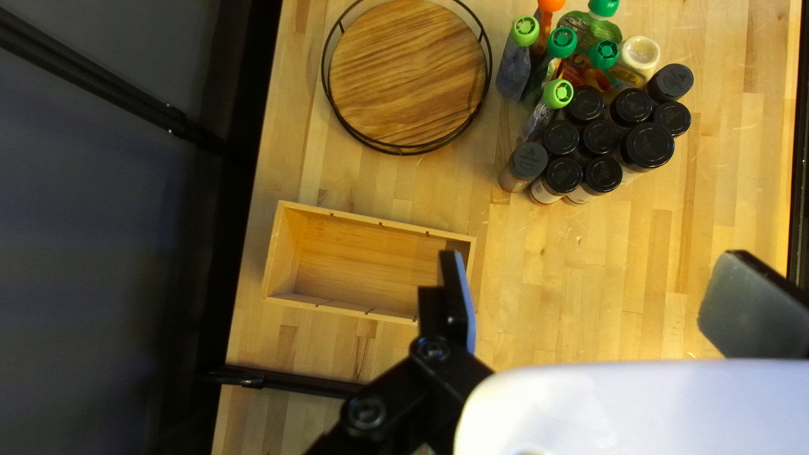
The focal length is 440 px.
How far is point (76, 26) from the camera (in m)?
0.54
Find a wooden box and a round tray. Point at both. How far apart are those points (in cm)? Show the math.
Wooden box: pixel (352, 261), depth ~ 63.9 cm
Round tray: pixel (405, 62), depth ~ 64.2 cm
Gap across the image ~ 29.9 cm
Depth gap = 64.2 - 63.9 = 0.3 cm
Straight-line distance = sqrt(gap across the image**2 + depth gap**2) = sqrt(29.9**2 + 0.3**2) = 29.9 cm
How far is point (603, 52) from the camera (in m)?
0.50
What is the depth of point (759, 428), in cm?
6.9
